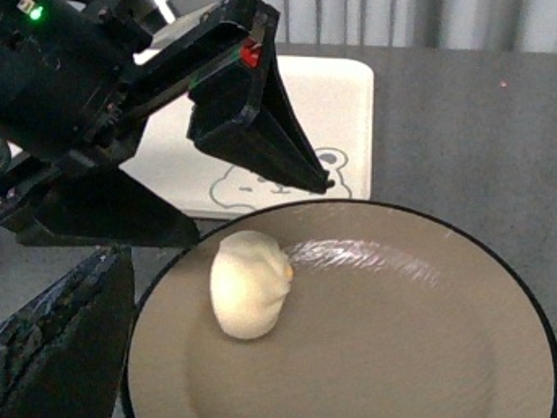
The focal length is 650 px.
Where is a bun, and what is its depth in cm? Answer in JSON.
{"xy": [250, 285], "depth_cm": 35.0}
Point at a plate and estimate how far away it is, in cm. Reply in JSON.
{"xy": [377, 387], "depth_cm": 34.4}
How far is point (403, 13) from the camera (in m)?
0.734
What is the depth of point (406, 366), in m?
0.357
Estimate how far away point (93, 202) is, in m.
0.276
